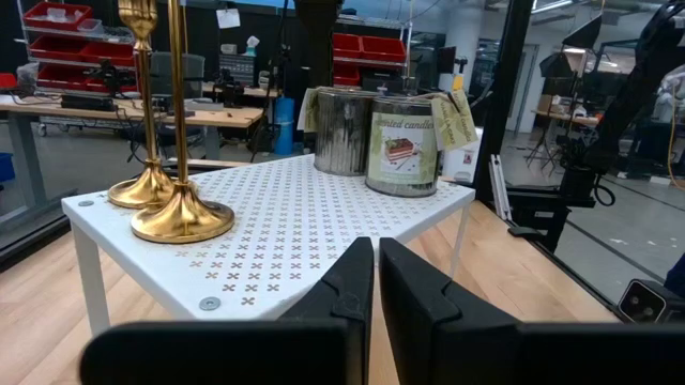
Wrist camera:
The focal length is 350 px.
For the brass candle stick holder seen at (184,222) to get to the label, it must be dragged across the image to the right.
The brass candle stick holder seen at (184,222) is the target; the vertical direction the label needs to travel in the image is down.
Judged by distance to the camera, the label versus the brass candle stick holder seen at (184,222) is farther.
